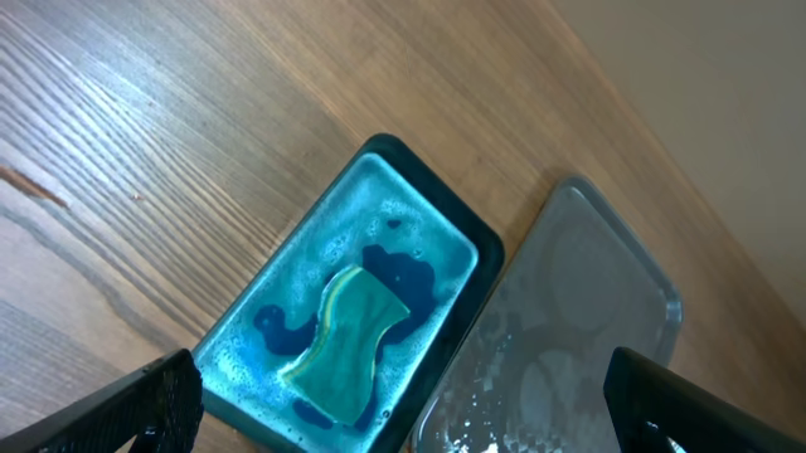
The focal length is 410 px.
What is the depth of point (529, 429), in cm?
45.0
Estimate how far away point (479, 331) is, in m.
0.437
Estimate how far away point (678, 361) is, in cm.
58.7
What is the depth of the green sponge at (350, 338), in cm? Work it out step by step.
Physical size ≈ 12.2 cm
Edges: (314, 406), (381, 281)
Size in pixels = sqrt((381 - 314)^2 + (406 - 281)^2) = 142 px
Depth = focal length * physical size / size in pixels = 410 * 12.2 / 142 = 35.2 cm
